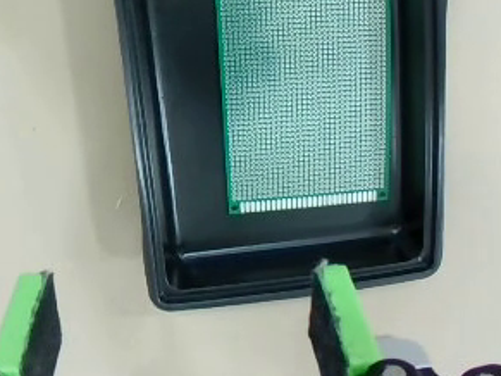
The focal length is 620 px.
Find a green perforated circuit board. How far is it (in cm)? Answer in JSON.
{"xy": [305, 23], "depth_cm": 27.4}
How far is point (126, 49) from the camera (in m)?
0.247
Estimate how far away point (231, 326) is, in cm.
32.0
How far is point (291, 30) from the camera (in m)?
0.275
